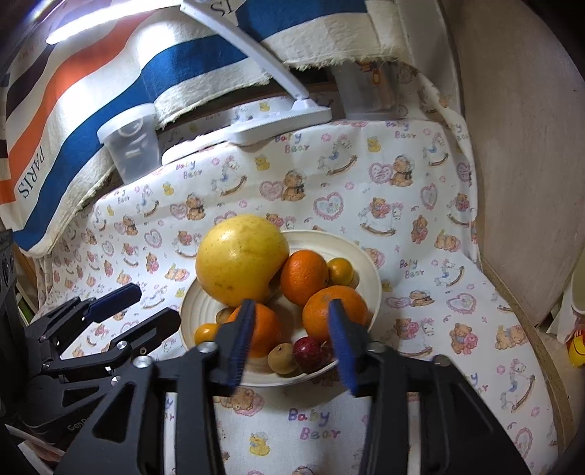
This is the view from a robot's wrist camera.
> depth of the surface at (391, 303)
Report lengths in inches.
8.4
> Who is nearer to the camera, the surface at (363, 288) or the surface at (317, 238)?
surface at (363, 288)
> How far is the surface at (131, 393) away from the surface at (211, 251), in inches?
5.2
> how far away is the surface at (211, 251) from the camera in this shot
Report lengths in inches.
6.8
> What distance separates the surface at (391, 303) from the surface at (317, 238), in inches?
4.5
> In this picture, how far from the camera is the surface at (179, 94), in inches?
9.0
